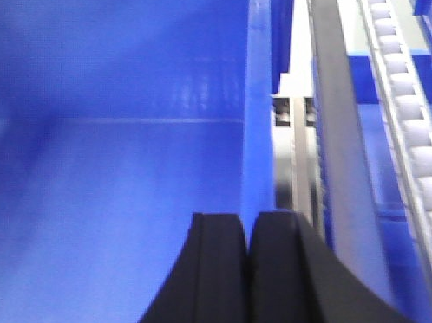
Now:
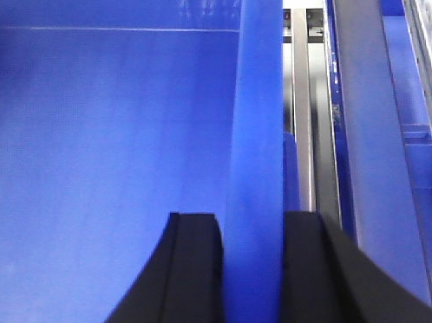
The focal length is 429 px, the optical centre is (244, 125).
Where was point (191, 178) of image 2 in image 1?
hidden
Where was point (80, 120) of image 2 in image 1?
[112, 195]
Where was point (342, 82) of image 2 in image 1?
[326, 165]
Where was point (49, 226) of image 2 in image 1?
[85, 284]
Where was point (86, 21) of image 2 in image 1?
[120, 114]
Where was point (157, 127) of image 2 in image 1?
[175, 201]
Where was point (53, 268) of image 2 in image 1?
[86, 320]
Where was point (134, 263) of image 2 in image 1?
hidden
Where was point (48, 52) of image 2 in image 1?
[87, 139]
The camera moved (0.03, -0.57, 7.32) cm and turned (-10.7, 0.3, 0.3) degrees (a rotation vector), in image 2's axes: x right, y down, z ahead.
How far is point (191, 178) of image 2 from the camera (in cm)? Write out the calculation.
Same point in image 1: hidden, so can't triangulate
Depth by eye ≈ 29.4 cm
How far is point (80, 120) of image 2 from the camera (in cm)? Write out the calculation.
Same point in image 1: (112, 195)
Lens distortion: small
With the camera's turn undone = (112, 195) rotated by (10.7, -0.3, -0.3) degrees = (111, 115)
Disparity in x = 111 − 80 = 31 px
Pixels from centre = 111 − 244 = -133 px
Depth = (focal length × move right − pixels from centre × move ahead) ÷ disparity = (429 × 0.03 − (-133) × 7.32) ÷ 31 = (12.87 − (-973.56)) ÷ 31 = 986.43 ÷ 31 = 31.8 cm
